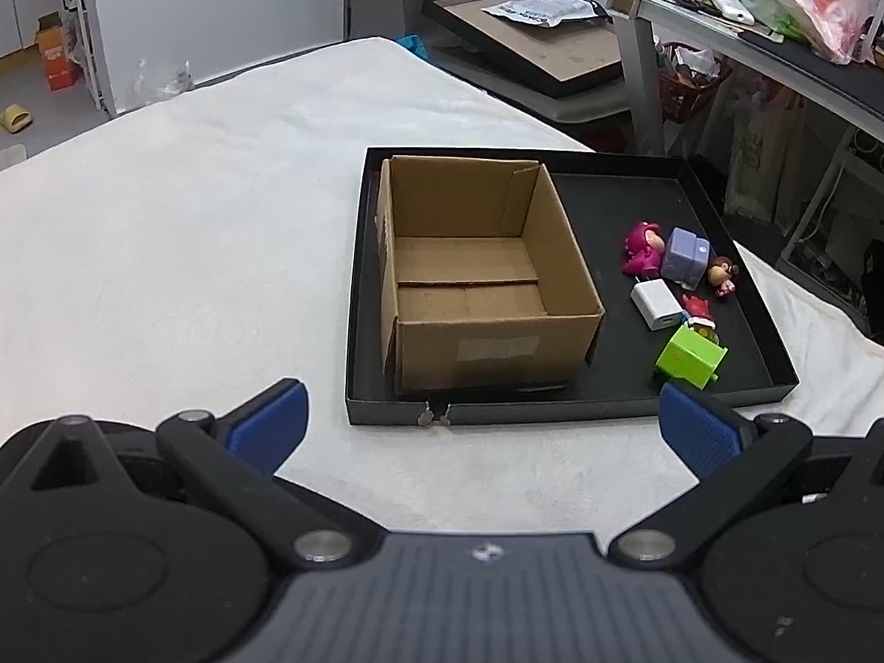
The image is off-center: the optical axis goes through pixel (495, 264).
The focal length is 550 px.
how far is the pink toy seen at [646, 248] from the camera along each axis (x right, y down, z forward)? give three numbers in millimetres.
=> (172, -5, 571)
